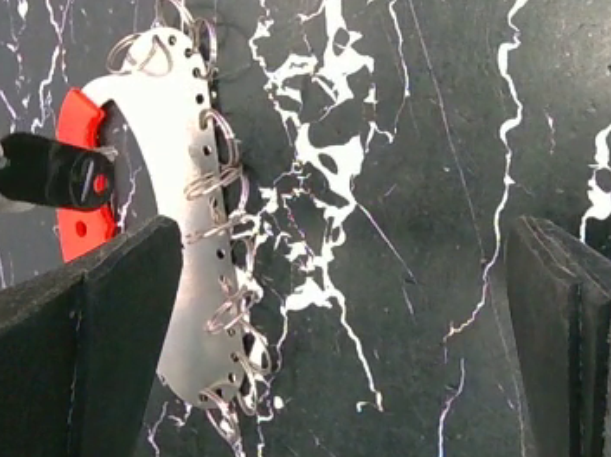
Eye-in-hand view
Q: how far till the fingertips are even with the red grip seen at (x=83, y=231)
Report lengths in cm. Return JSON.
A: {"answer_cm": 8}
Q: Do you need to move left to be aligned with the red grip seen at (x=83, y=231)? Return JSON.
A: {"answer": true}
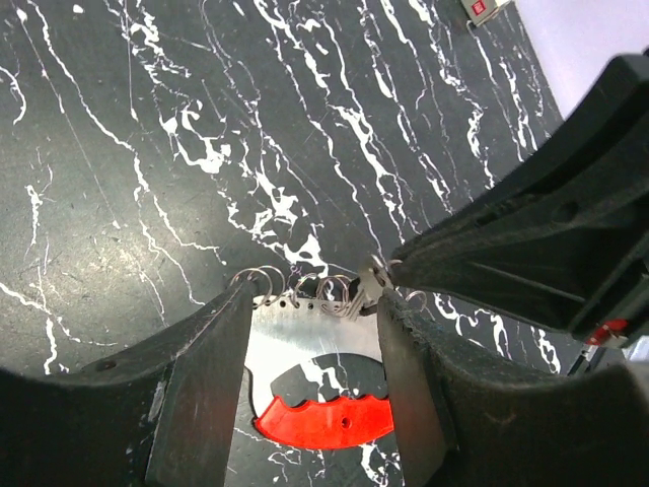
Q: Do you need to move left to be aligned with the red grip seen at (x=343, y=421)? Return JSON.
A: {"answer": false}
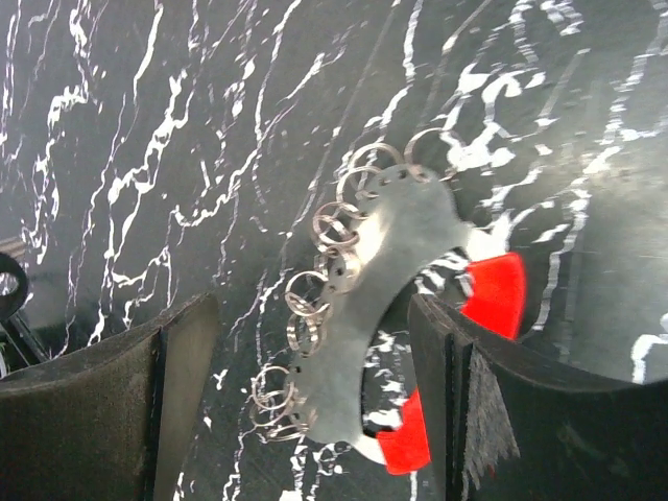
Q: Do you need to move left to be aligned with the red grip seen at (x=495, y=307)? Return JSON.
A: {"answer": false}
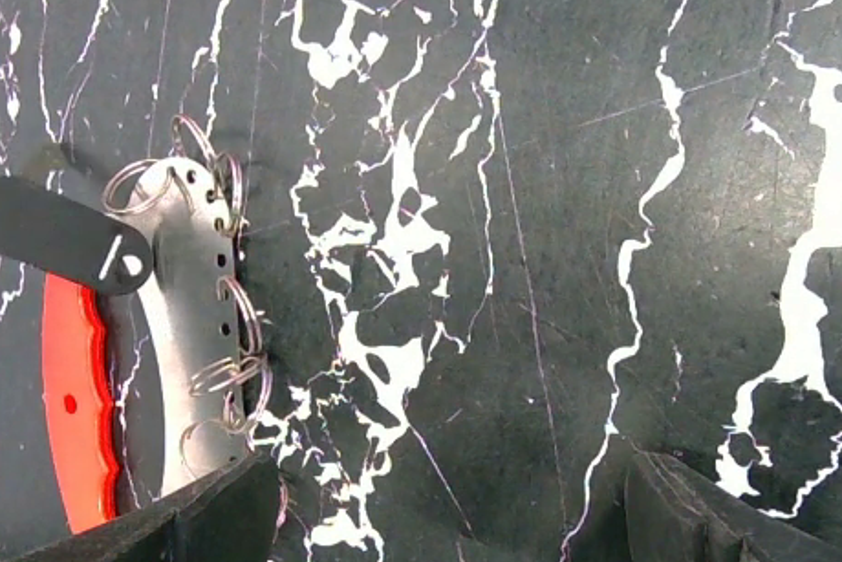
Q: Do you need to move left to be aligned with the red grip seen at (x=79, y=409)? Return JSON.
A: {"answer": true}
